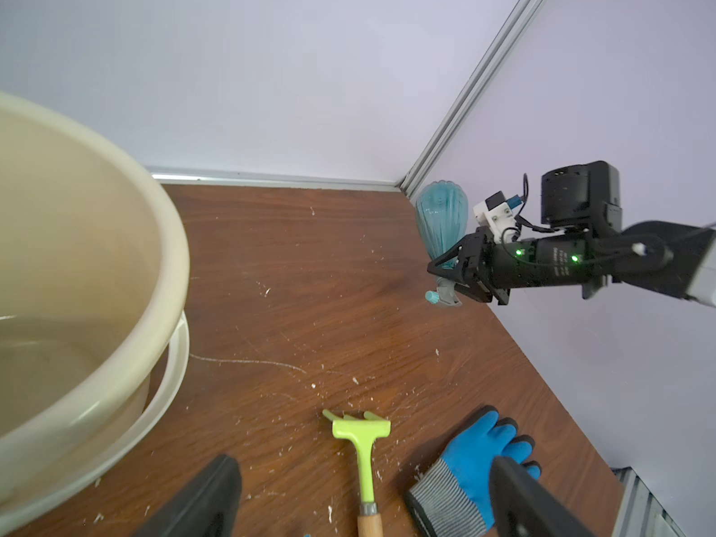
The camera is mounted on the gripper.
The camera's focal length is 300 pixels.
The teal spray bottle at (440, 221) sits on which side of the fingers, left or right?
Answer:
Right
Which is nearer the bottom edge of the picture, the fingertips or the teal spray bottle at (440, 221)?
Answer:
The fingertips
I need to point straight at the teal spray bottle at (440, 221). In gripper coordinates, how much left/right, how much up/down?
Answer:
4.9 in to the right, 1.5 in down
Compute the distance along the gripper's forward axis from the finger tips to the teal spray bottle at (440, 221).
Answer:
About 15.7 in
